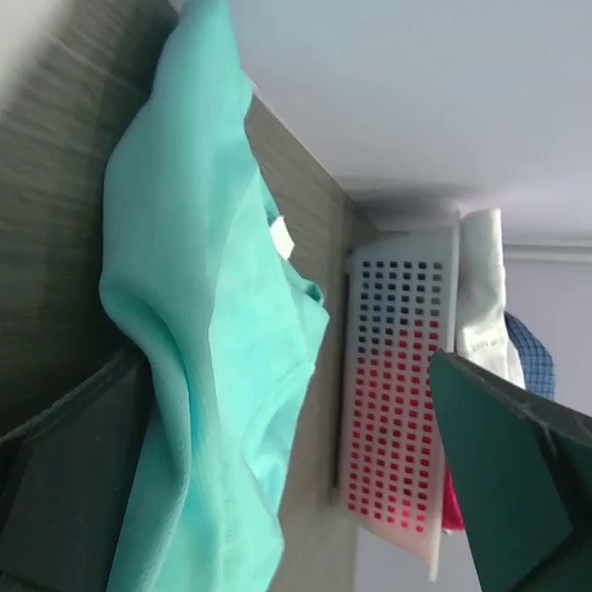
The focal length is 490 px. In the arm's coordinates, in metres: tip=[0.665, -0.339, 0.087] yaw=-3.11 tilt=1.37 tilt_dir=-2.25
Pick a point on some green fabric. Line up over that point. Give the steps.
Green fabric: at (228, 326)
Where the gripper would land: (136, 349)
Offset right in the image ≈ 0.027 m
Offset up in the image ≈ 0.006 m
Image right, in the arm's axes = (cos(yaw), sin(yaw)) = (cos(-3.11), sin(-3.11)) = (-1.000, -0.032)
Image up, in the arm's axes = (-sin(yaw), cos(yaw)) = (0.032, -1.000)
Move = offset right * image right + offset up * image up = 0.027 * (-1.000, -0.032) + 0.006 * (0.032, -1.000) = (-0.027, -0.007) m
New position = tip + move = (0.665, -0.339) + (-0.027, -0.007) = (0.638, -0.346) m
Length of the move = sqrt((-0.027)^2 + (-0.007)^2) = 0.028 m
Already lined up (within 0.02 m)? 0.028 >= 0.02, so no
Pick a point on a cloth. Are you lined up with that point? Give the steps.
Cloth: at (538, 363)
Where the gripper would land: (136, 349)
Offset right in the image ≈ 0.390 m
Offset up in the image ≈ -0.061 m
Image right, in the arm's axes = (cos(yaw), sin(yaw)) = (cos(-3.11), sin(-3.11)) = (-1.000, -0.032)
Image up, in the arm's axes = (-sin(yaw), cos(yaw)) = (0.032, -1.000)
Move = offset right * image right + offset up * image up = 0.390 * (-1.000, -0.032) + (-0.061) * (0.032, -1.000) = (-0.392, 0.049) m
New position = tip + move = (0.665, -0.339) + (-0.392, 0.049) = (0.273, -0.290) m
Length of the move = sqrt((-0.392)^2 + 0.049^2) = 0.395 m
Lined up (within 0.02 m)? 0.395 >= 0.02, so no
